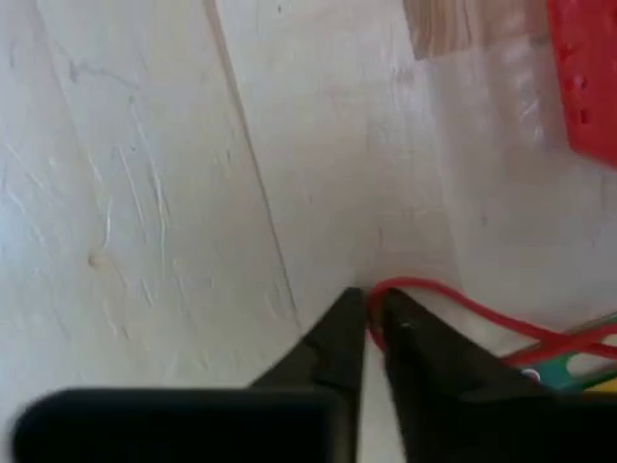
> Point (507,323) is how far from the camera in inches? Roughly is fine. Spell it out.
four inches
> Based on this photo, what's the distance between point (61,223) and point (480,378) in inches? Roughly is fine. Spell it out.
four inches
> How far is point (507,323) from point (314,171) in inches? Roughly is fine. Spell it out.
two inches
